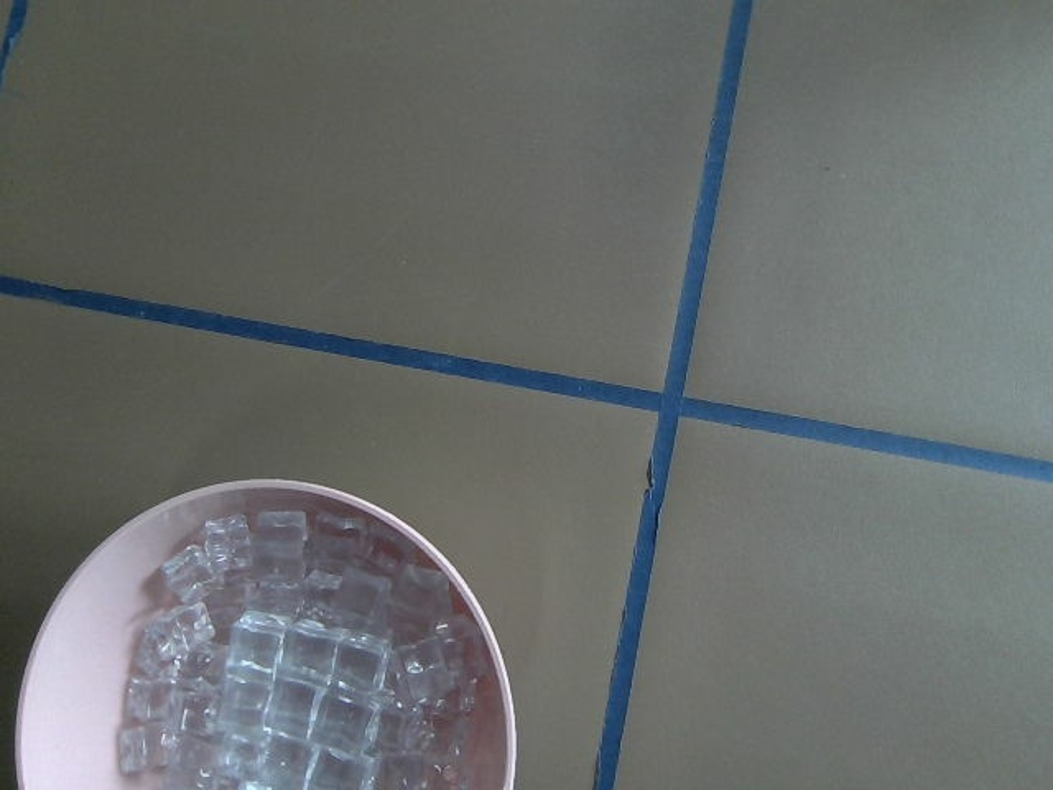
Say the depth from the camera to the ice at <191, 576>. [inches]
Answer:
The depth of the ice at <191, 576> is 14 in.
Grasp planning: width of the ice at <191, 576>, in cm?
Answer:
To grasp the ice at <191, 576>, the gripper must open about 2 cm.
